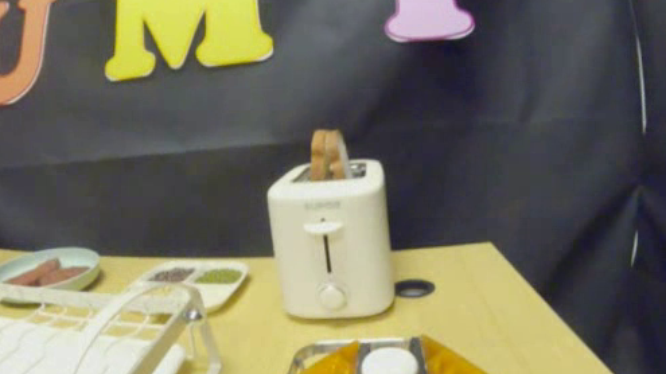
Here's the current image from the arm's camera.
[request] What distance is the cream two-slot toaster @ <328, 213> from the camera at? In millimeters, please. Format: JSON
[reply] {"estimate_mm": 425}
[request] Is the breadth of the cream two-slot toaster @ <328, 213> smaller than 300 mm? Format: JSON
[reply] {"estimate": true}
